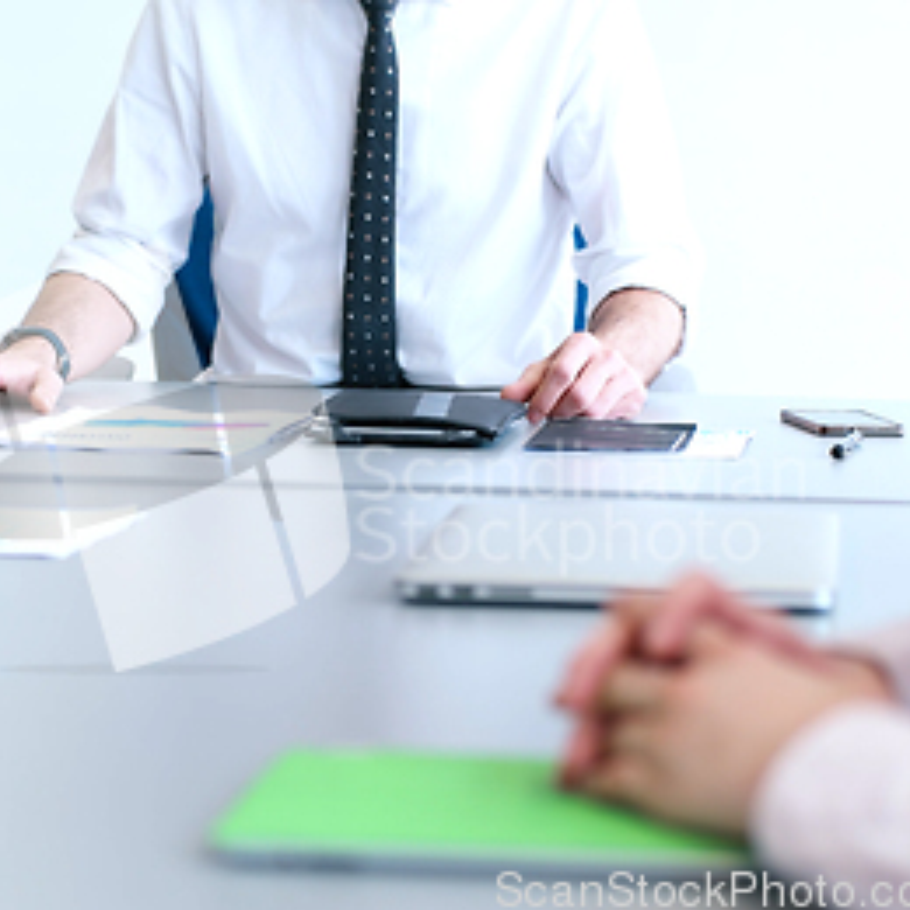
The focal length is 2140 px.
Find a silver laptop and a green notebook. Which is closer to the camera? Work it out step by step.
Silver laptop: at (624, 554), depth ≈ 126.9 cm
Green notebook: at (442, 820), depth ≈ 88.8 cm
Comparison: 88.8 < 126.9
Closer: green notebook
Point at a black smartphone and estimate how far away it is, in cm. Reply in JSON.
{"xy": [841, 421], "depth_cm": 194.8}
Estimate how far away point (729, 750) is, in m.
0.852
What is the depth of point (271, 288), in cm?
259.3
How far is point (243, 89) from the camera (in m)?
2.603
